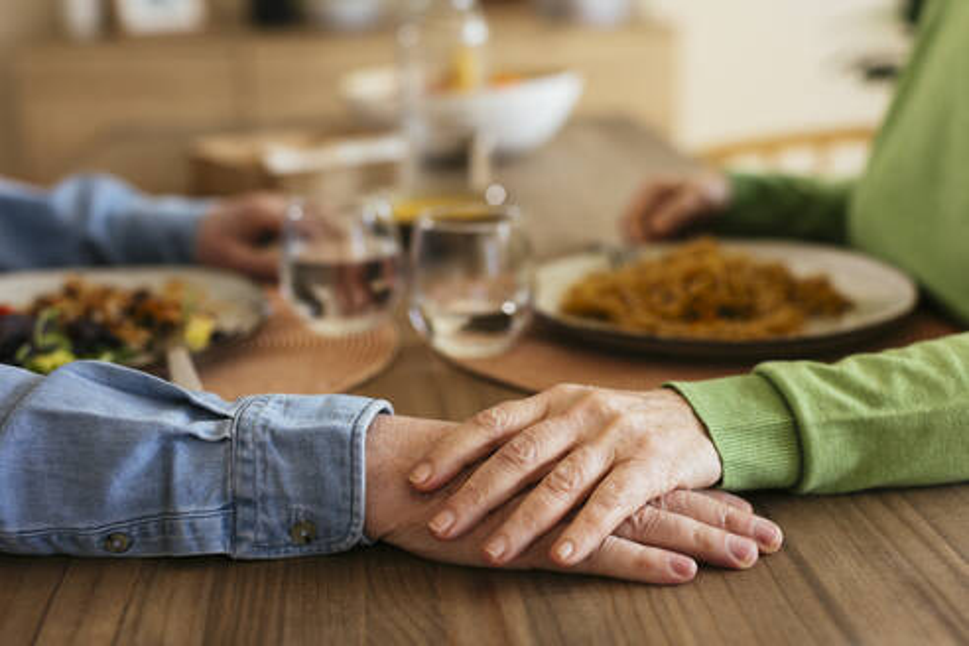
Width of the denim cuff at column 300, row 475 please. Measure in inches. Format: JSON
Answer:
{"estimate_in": 3.8}
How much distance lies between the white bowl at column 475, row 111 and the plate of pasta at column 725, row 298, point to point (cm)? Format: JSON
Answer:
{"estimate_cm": 69.4}
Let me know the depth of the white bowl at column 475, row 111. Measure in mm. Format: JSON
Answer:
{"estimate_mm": 1887}
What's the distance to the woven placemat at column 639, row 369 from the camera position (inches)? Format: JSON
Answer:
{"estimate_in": 47.2}
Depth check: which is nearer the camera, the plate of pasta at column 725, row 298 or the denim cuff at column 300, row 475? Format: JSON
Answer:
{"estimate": "denim cuff"}
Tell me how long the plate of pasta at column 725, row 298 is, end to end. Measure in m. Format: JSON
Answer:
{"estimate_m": 0.271}
